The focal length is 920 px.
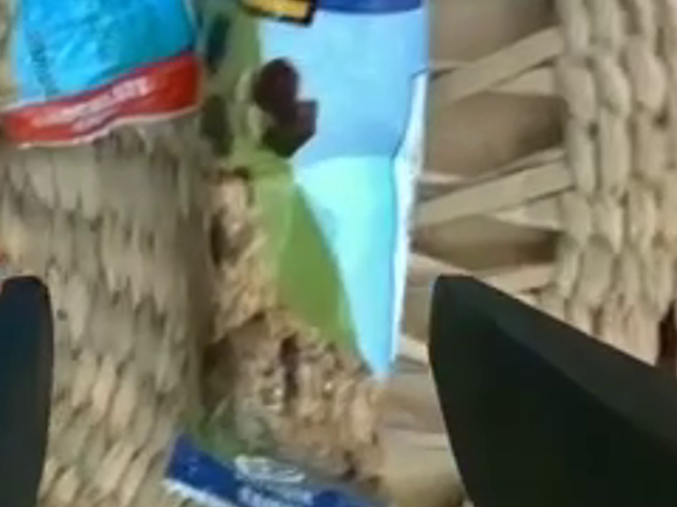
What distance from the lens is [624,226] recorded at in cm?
14.9

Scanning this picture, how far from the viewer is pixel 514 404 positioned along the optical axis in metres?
0.09

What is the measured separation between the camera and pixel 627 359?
9.1 cm

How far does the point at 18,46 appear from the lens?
12.3 cm

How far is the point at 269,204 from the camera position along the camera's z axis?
129 mm

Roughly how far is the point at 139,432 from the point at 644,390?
10.4 cm

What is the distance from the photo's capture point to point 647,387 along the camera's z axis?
84 mm

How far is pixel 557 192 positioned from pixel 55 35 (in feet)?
0.26

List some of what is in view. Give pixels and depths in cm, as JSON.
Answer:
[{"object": "blue bar", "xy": [328, 7], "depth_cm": 11.9}]

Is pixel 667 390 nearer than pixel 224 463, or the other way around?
pixel 667 390

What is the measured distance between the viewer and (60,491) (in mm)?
170

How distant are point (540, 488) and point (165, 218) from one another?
0.267 ft

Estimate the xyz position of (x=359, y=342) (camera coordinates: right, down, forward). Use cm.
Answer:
(0.2, 1.3, 13.9)

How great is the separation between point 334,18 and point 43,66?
4.2 cm

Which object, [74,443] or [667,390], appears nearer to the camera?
[667,390]

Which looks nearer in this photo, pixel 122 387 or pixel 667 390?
pixel 667 390

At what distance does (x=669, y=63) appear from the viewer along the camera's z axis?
0.463 feet

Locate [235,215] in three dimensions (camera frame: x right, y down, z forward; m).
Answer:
(-0.015, -0.005, 0.129)
